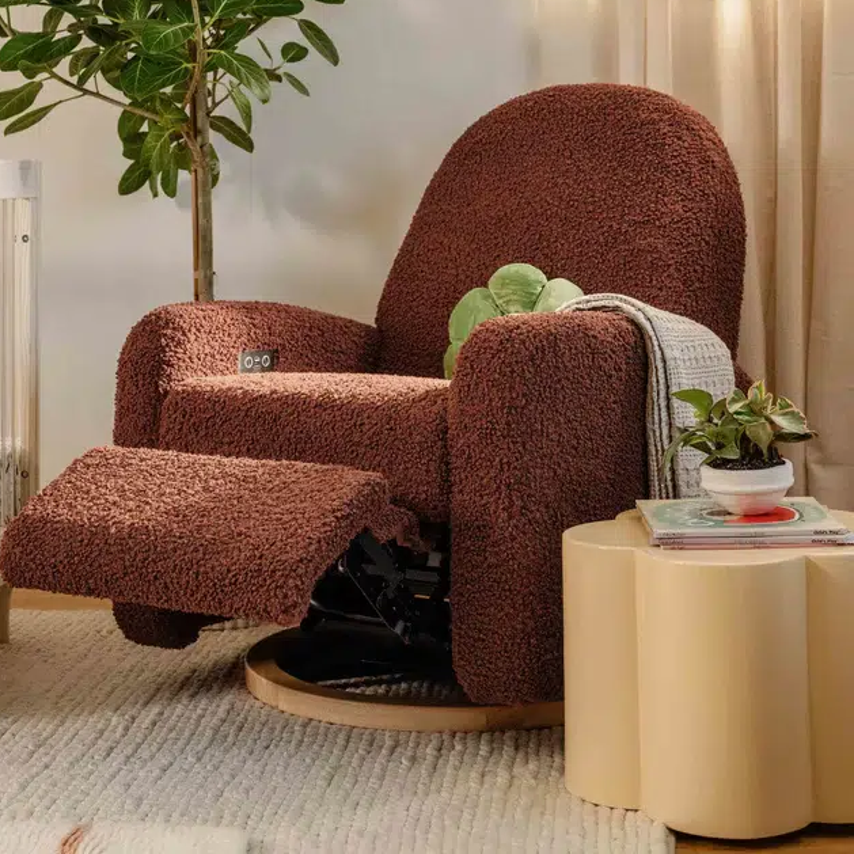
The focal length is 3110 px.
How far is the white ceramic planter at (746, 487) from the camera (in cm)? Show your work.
Edge pixels: (700, 486), (793, 480)
Physical span ~ 12.4 cm
Apparent span = sqrt((793 - 700)**2 + (486 - 480)**2) = 93 px
Depth = focal length * physical span / apparent span = 3110 * 12.4 / 93 = 414.7 cm
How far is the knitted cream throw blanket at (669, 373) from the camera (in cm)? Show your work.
Edge pixels: (596, 293), (697, 496)
Physical span ~ 31.9 cm
Apparent span = sqrt((697 - 596)**2 + (496 - 293)**2) = 227 px
Depth = focal length * physical span / apparent span = 3110 * 31.9 / 227 = 437.0 cm
